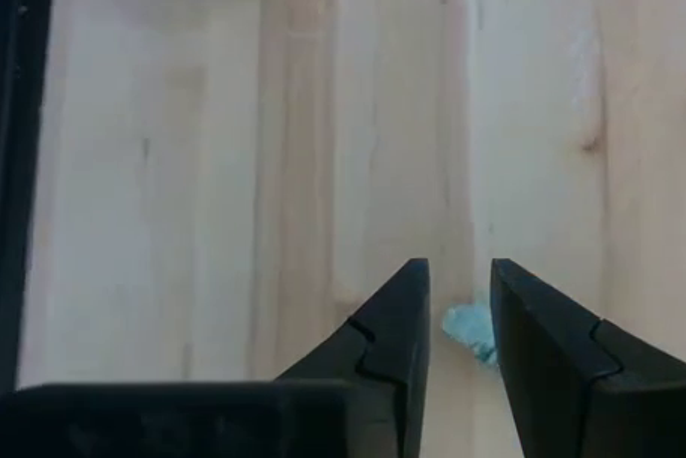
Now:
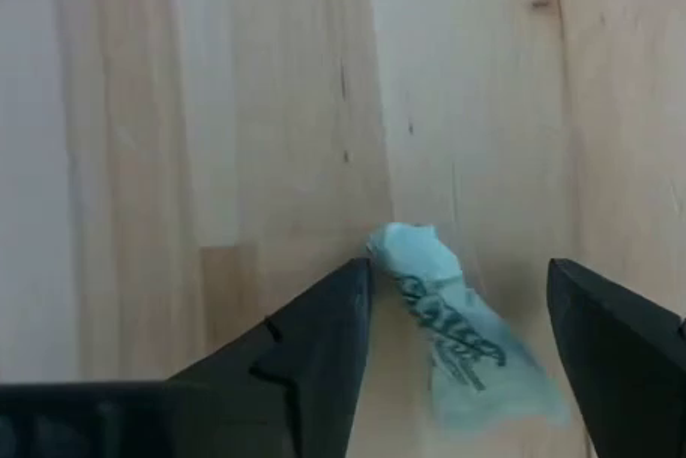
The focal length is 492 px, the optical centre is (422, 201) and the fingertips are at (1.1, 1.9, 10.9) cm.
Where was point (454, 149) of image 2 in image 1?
[520, 246]
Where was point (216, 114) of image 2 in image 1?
[357, 205]
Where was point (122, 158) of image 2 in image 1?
[290, 227]
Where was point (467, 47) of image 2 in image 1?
[535, 174]
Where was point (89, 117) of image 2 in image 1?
[271, 197]
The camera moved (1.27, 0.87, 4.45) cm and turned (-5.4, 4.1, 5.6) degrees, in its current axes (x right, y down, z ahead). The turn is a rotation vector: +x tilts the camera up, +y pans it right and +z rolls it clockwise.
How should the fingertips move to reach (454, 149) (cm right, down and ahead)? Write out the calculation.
In image 1: (520, 246)
Lens distortion: small
Corrected for the turn = (520, 246) rotated by (5.4, -4.1, -5.6) degrees = (485, 191)
Shift in y = 191 - 149 = 42 px
Pixels from centre = 191 - 201 = -10 px
Depth = (focal length × move down - pixels from centre × move ahead) / shift = (492 × 0.87 - (-10) × 4.45) / 42 = (428.04 - (-44.5)) / 42 = 472.54 / 42 = 11.3 cm
Right of the camera = (x - centre x) × depth / focal length = (454 - 422) × 11.3 / 492 = 0.7 cm
Down from the camera = (y - centre y) × depth / focal length = (149 - 201) × 11.3 / 492 = -1.2 cm
From the fingertips = (right, down, depth) - fingertips = (0.7, -1.2, 11.3) - (1.1, 1.9, 10.9) = (-0.4, -3.1, 0.4) cm
Between the fingers? no
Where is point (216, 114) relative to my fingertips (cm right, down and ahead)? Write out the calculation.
In image 1: (357, 205)
Lens distortion: small
Corrected for the turn = (357, 205) rotated by (5.4, -4.1, -5.6) degrees = (319, 167)
Shift in x = 319 - 216 = 103 px
Pixels from centre = 319 - 422 = -103 px
Depth = (focal length × move right - pixels from centre × move ahead) / shift = (492 × 1.27 - (-103) × 4.45) / 103 = (624.84 - (-458.35)) / 103 = 1083.19 / 103 = 10.5 cm
Right of the camera = (x - centre x) × depth / focal length = (216 - 422) × 10.5 / 492 = -4.4 cm
Down from the camera = (y - centre y) × depth / focal length = (114 - 201) × 10.5 / 492 = -1.9 cm
From the fingertips = (right, down, depth) - fingertips = (-4.4, -1.9, 10.5) - (1.1, 1.9, 10.9) = (-5.5, -3.8, -0.4) cm
Between the fingers? no
